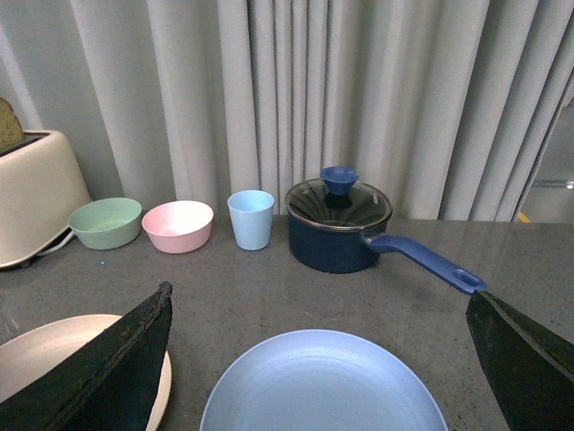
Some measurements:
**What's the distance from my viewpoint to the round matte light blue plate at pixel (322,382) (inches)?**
It's about 15.0 in away.

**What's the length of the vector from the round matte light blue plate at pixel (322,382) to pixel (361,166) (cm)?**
I get 42.3 cm.

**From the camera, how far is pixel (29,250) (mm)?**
Roughly 560 mm.

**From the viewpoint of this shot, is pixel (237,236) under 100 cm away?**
yes

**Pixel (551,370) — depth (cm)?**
About 7.1 cm.

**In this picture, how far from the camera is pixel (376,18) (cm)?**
Maybe 54.9 cm.

